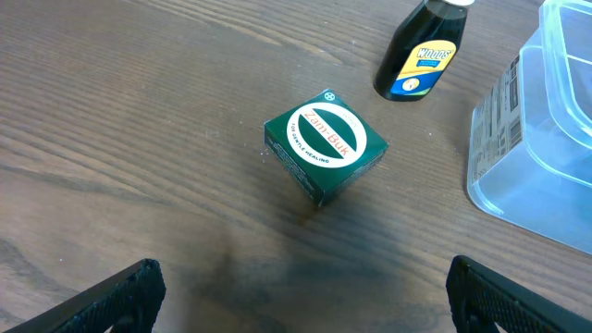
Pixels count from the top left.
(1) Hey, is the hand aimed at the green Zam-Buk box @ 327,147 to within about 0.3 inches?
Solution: nope
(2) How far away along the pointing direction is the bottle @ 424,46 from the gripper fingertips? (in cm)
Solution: That'd be 16.8 centimetres.
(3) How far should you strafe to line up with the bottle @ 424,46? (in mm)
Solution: Probably 94 millimetres right.
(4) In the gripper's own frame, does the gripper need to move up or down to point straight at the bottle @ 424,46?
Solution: It's up.
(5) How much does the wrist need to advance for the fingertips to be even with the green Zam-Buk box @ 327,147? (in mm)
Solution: The green Zam-Buk box @ 327,147 is 118 millimetres ahead.
